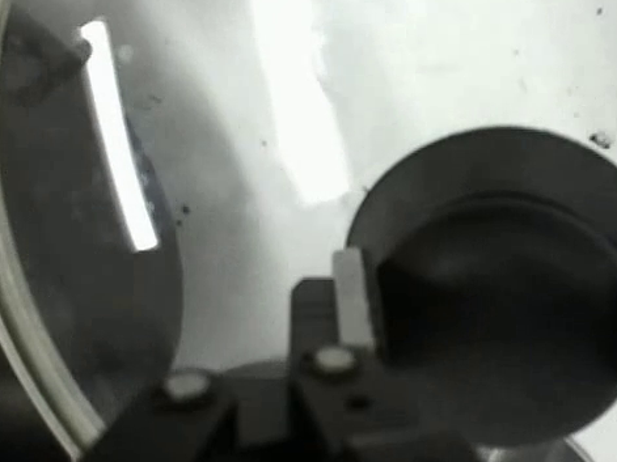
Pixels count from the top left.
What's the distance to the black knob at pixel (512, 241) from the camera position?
Estimated at 6.1 inches.

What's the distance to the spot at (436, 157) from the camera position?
Estimated at 6.8 inches.

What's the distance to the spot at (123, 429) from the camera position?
Estimated at 4.4 inches.

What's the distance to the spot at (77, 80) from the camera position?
Estimated at 10.0 inches.

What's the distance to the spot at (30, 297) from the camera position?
Estimated at 9.6 inches.

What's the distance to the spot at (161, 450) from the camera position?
Estimated at 4.3 inches.

